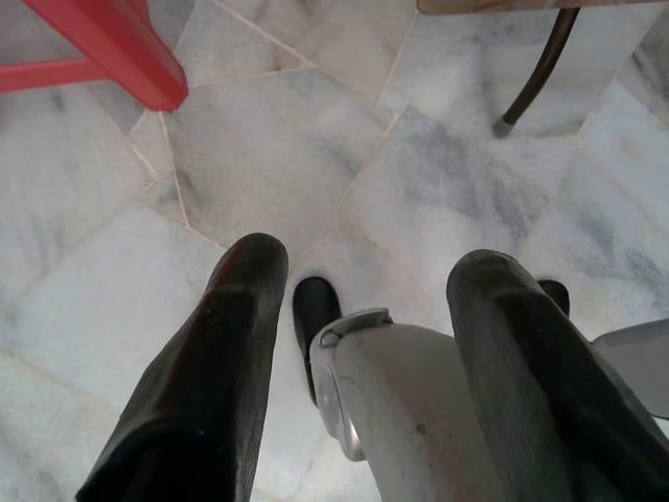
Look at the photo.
Camera distance of the point at x=21, y=251? (Unit: centimeters) Leave out the unit. 62.8
how far away is the point at x=120, y=101 from the camera in this shot
(Unit: centimeters) Leave out the unit. 63.5
How far does the point at x=148, y=205 lie from the point of view of this shot? (Unit: centimeters) Leave out the unit. 63.6
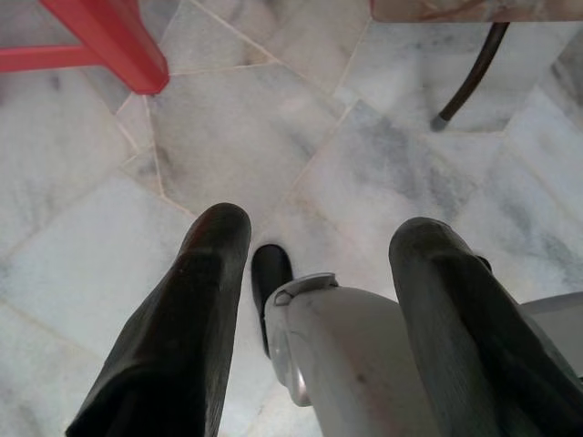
Camera distance of the point at x=510, y=302? (Unit: centimeters) Leave out the unit. 6.6
how far away is the point at x=436, y=74 from the camera in this shot
(Unit: centimeters) Leave out the unit. 67.2
How far does the point at x=260, y=222 lie from the point of view of this shot? (Unit: centimeters) Leave out the unit. 64.6
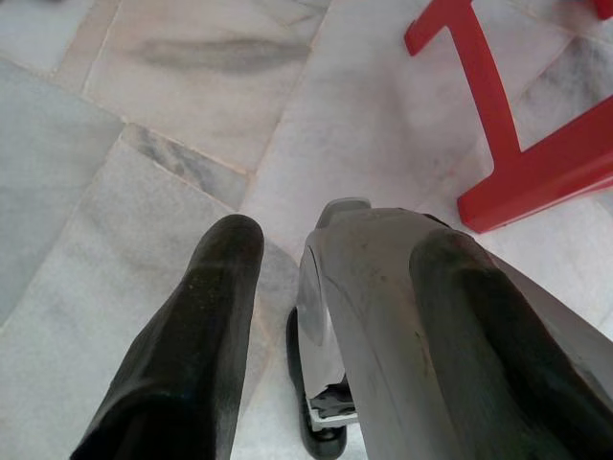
Camera distance of the point at x=24, y=409? (Unit: centimeters) Leave out the unit. 50.4
how far away is the point at x=273, y=434 from the camera in this shot
(Unit: centimeters) Leave out the unit. 52.0
How far does the point at x=447, y=189 lie from the point of view of this shot? (Unit: centimeters) Leave out the unit. 58.0
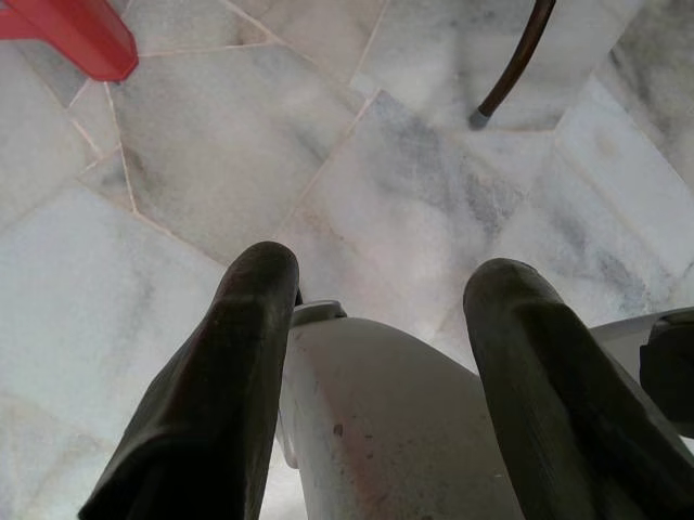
Camera distance of the point at x=275, y=287? (Unit: centimeters) Leave out the unit. 8.2
how far away is the point at x=362, y=303 from the camera in this shot
(Unit: centimeters) Leave out the unit. 63.6
How far does the point at x=428, y=116 lie from the point of view of this shot? (Unit: centimeters) Leave out the unit. 64.4
